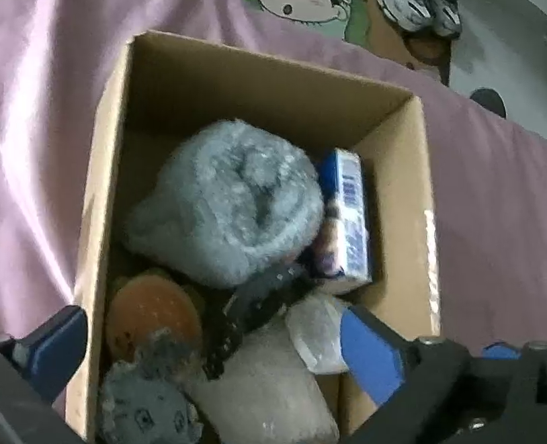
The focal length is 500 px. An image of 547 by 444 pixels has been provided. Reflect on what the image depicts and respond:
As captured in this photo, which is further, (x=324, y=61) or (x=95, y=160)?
(x=324, y=61)

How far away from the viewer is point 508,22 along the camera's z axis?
126.2cm

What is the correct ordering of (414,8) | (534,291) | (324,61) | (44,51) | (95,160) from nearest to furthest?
(95,160) → (44,51) → (324,61) → (534,291) → (414,8)

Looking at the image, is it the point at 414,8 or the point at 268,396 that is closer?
the point at 268,396

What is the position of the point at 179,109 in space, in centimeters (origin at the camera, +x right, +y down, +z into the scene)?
(-4.8, -5.8, 25.0)

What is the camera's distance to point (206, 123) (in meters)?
0.262

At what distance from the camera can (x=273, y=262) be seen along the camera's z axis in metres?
0.220

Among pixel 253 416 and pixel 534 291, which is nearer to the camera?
pixel 253 416

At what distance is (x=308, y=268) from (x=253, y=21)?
17.6cm

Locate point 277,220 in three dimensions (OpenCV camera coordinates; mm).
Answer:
(2, -1, 229)

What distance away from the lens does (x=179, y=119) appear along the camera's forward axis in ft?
0.843

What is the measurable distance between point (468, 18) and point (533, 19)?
319mm

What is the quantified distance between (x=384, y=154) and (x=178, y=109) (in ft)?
0.365

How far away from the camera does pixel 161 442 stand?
0.180 metres

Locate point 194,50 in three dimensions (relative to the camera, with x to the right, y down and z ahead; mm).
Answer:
(-34, -75, 210)

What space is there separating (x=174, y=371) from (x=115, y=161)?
3.55 inches

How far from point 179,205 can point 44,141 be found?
3.65 inches

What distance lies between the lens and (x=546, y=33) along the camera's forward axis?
133.6 centimetres

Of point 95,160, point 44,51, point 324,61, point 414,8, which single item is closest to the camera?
point 95,160

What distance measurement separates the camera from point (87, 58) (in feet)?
0.877

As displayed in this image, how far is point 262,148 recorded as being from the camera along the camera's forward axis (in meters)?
0.229

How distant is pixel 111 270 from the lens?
0.766 feet

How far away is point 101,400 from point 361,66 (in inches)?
11.35
